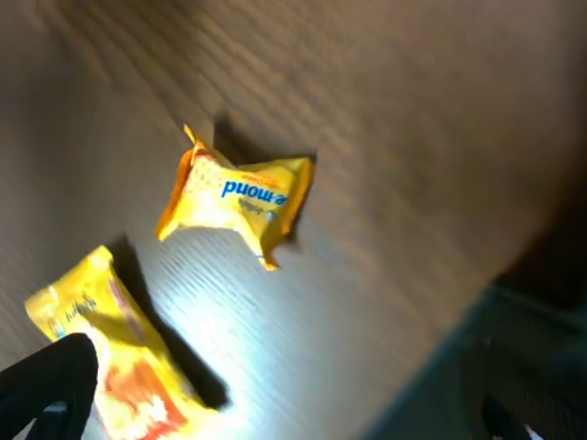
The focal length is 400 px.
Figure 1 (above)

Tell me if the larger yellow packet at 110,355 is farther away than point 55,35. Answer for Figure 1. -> no
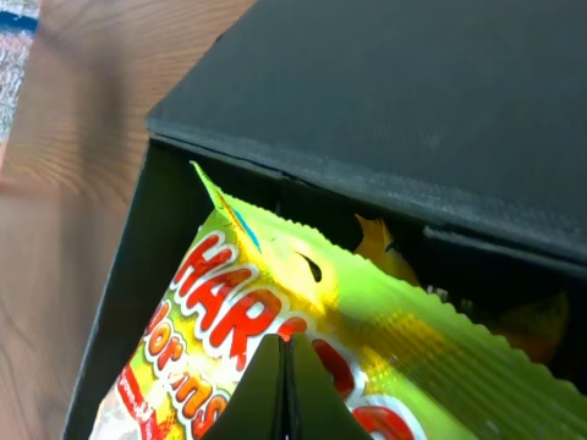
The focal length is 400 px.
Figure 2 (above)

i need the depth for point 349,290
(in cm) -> around 10.4 cm
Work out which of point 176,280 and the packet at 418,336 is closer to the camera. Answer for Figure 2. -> the packet at 418,336
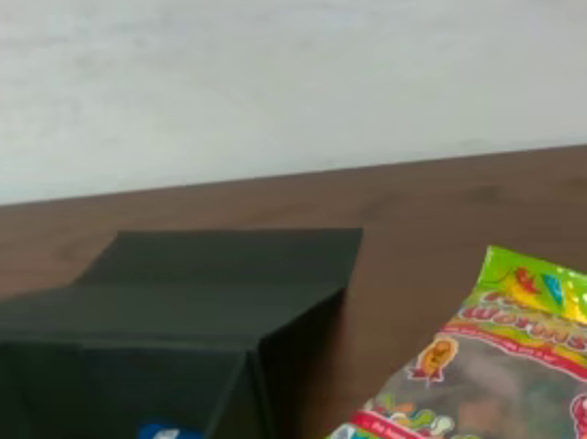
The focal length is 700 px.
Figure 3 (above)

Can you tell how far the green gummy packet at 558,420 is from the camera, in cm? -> around 28.4 cm
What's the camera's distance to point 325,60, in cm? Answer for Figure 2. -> around 11.1 cm
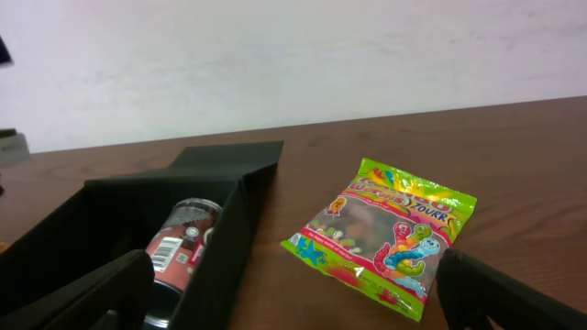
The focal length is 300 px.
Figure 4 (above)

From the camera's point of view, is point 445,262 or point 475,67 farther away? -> point 475,67
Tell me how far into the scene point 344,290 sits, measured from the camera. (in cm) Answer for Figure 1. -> around 22.4 cm
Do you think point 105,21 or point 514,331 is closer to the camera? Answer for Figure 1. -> point 514,331
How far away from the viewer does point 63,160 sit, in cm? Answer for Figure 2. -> around 47.1 cm
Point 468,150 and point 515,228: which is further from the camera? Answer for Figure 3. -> point 468,150
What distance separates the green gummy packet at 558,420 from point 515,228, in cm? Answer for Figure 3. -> around 21.4 cm
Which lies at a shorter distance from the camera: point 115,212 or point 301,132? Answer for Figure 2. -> point 301,132
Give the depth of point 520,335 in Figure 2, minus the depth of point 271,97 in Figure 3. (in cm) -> -49.7 cm
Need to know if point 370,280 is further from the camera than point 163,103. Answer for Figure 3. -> no
